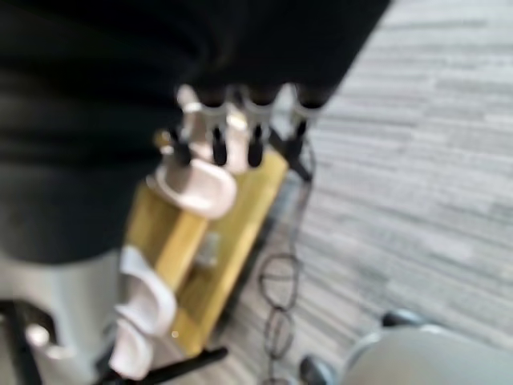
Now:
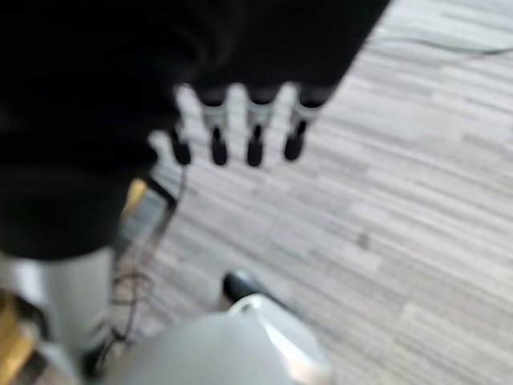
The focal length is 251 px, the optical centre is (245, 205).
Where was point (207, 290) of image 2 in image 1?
[363, 257]
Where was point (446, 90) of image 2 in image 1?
out of view
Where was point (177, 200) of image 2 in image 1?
[311, 176]
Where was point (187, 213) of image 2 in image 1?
[324, 187]
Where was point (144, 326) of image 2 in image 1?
[305, 292]
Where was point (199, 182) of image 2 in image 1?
[330, 154]
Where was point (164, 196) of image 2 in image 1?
[299, 172]
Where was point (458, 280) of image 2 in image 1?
out of view
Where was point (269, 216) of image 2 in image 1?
[425, 173]
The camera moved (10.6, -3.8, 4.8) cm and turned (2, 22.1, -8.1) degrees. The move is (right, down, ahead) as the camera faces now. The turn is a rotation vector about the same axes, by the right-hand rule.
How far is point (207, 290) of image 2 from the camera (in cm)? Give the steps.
Same point in image 1: (363, 257)
Lens distortion: small
With the camera's turn undone = (363, 257) rotated by (-2, -22.1, 8.1) degrees = (251, 270)
Disparity in x = 251 - 207 = 44 px
Pixels from centre = 251 - 245 = 6 px
Depth = (focal length * move right - pixels from centre * move ahead) / disparity = (251 * 10.6 - 6 * 4.8) / 44 = (2660.6 - 28.8) / 44 = 2631.8 / 44 = 59.8 cm
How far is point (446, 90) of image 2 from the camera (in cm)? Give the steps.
Same point in image 1: out of view, so can't triangulate
Depth: about 73.0 cm
